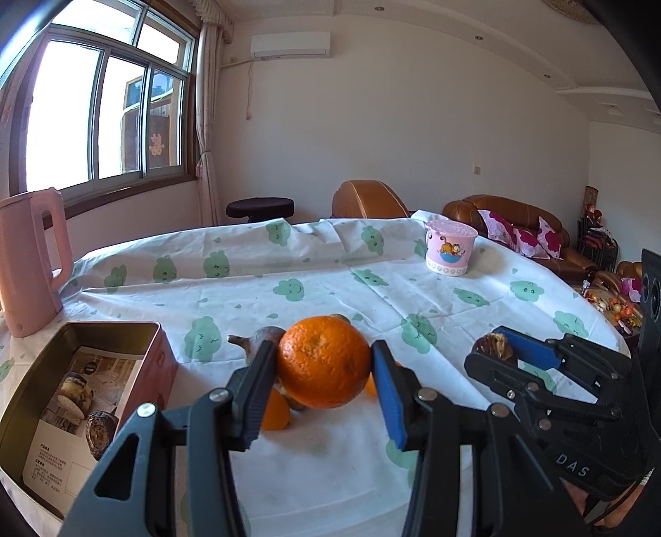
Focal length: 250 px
- Pixel (506, 269) or pixel (274, 193), farther from camera?
- Pixel (274, 193).
- Tell me how far into the scene pixel (418, 138) sits, measured from the camera. Answer in cm.
- Roughly 214 cm.
- Which of pixel (263, 155) and pixel (190, 103) is at the front, depth-wise?
- Pixel (190, 103).
- From pixel (274, 193), how far is pixel (278, 165)? Answer in cm.
- Roughly 29 cm.
- Now find how far pixel (190, 103) is from pixel (506, 269). Answer in cm.
- Roughly 253 cm.
- Checking: how far is pixel (446, 138) from pixel (263, 155)? Answer in cm.
- Roughly 191 cm.
- How far does the camera sit from pixel (278, 165)? Answer in cm.
- Roughly 226 cm.
